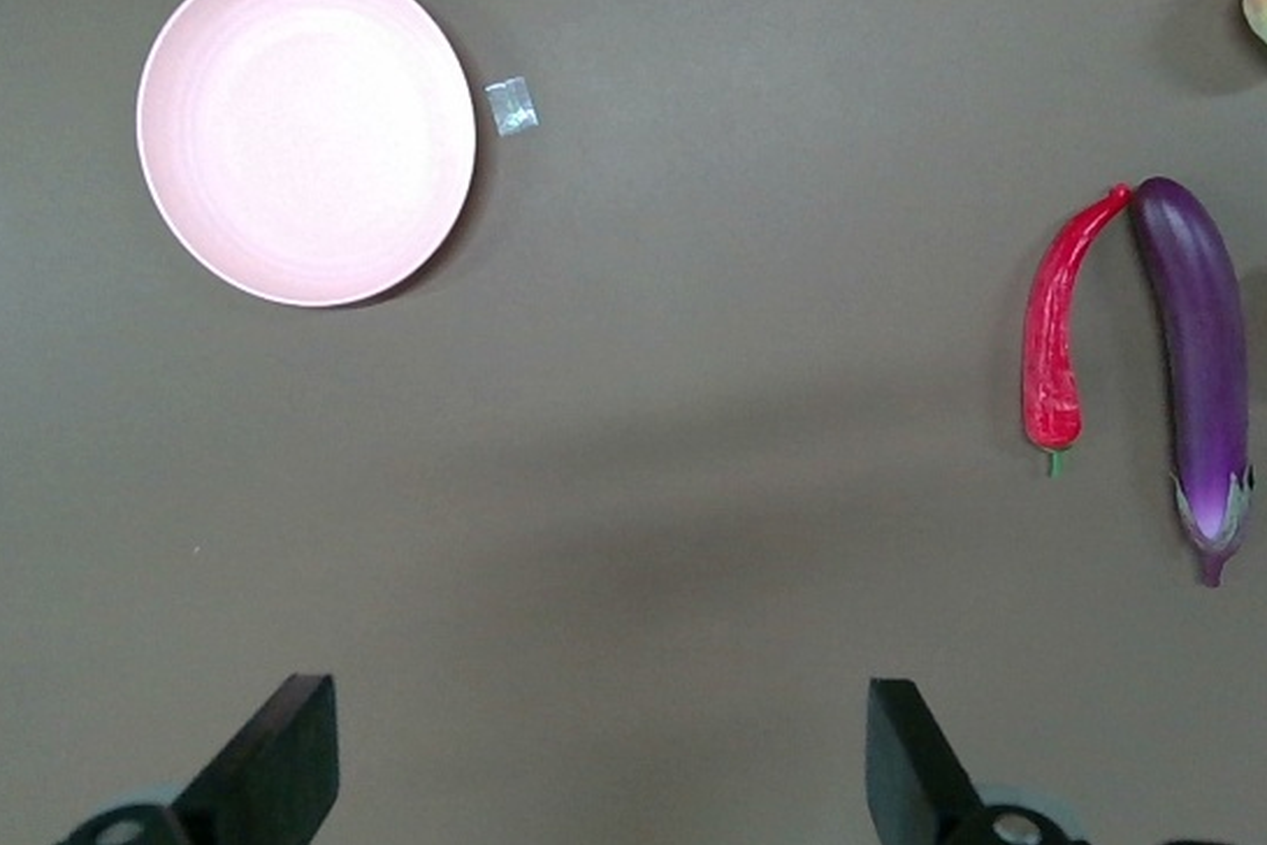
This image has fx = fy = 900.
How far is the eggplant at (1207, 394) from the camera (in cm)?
54.1
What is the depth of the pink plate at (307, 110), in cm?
51.7
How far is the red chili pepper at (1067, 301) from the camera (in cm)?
53.0
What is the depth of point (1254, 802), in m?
0.585
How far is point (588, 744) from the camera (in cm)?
59.2
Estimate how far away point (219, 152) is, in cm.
52.8
